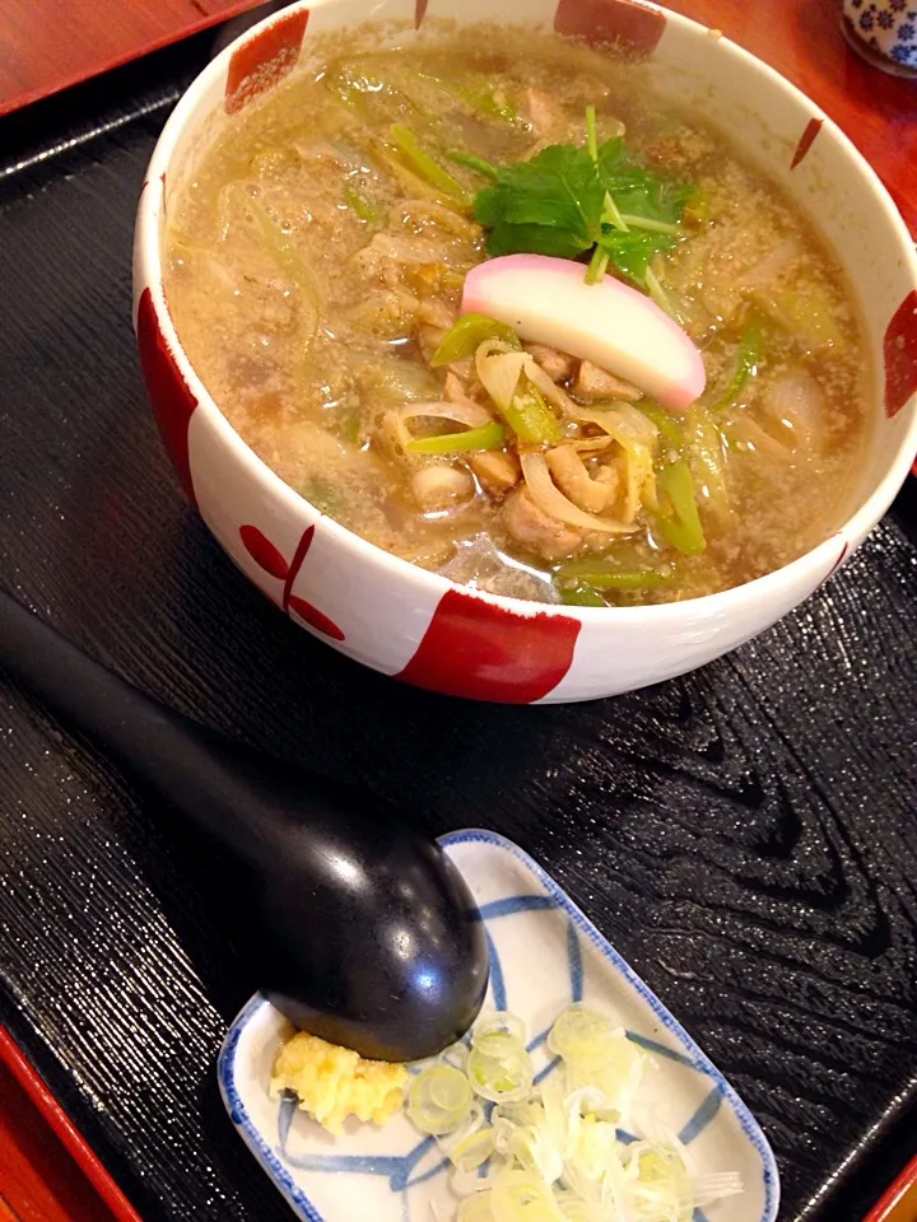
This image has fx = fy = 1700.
[request] please estimate depth for the grated ginger mound
No need to be exact. Reply in plain English.
[reply] Roughly 35 cm.
[request] Distance of the grated ginger mound at column 338, row 1082 relative to the onion slice at column 562, row 502? No need to be exact. Reply in plain English.
[reply] Straight line: 13 cm.
[request] depth of the spot at column 866, row 360
No need to be exact. Reply in plain English.
[reply] It's roughly 41 cm from the lens.
[request] I want to know how far the chicken piece at column 538, row 528 is from the spot at column 673, row 423. No need to be exact. Reply in plain English.
[reply] Roughly 5 cm in a straight line.
[request] Check whether the distance from the camera to the chicken piece at column 538, row 528 is below 20 cm. Yes or no?
[reply] no
[request] At what distance from the camera does the sliced green onion at column 608, row 575 appear? No need to be exact. Reply in plain English.
[reply] Maybe 37 cm.
[request] Could you estimate how far the onion slice at column 562, row 502 is from the camera? No need to be exact. Reply in plain English.
[reply] About 37 cm from the camera.
